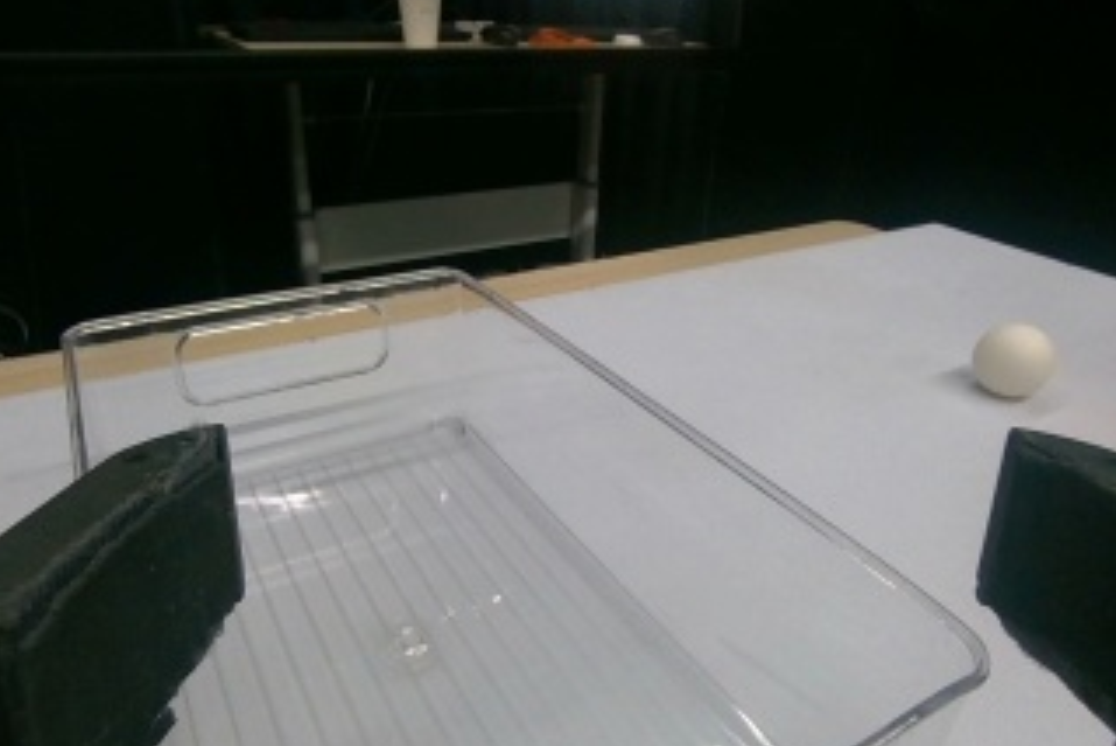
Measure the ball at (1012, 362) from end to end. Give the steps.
Real span ≈ 4.3 cm
Opposite edges: (995, 397), (1031, 325)
Span in the image = √((1031 − 995)² + (397 − 325)²) = 80 px
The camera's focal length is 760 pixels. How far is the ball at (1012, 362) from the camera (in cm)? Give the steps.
Depth = focal length × real span / span in the image = 760 × 4.3 / 80 = 40.9 cm
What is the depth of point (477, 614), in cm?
26.8
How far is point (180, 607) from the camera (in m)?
0.074
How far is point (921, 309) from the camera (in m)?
0.546
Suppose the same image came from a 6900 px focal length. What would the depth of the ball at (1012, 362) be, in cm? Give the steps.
Depth = focal length × real span / span in the image = 6900 × 4.3 / 80 = 370.9 cm
